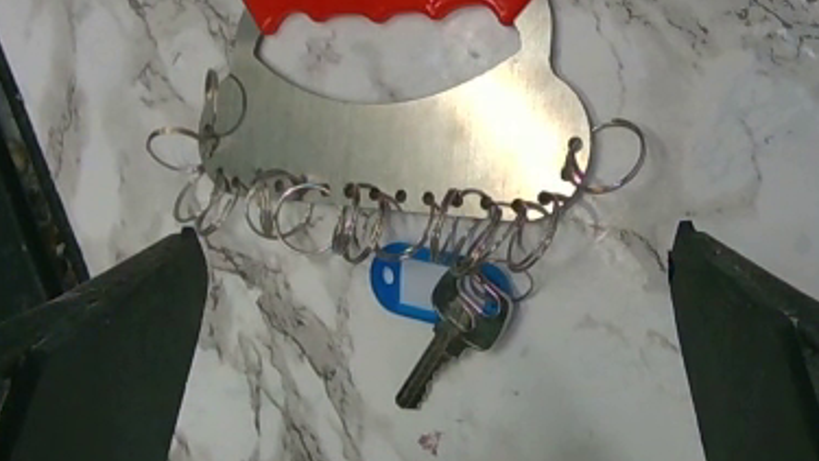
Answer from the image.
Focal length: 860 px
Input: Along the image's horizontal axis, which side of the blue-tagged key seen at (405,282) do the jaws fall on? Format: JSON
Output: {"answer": "right"}
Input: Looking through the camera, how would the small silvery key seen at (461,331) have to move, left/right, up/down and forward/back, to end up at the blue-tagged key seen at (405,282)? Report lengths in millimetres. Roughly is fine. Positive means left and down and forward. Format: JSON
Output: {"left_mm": 18, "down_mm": -12, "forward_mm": 13}
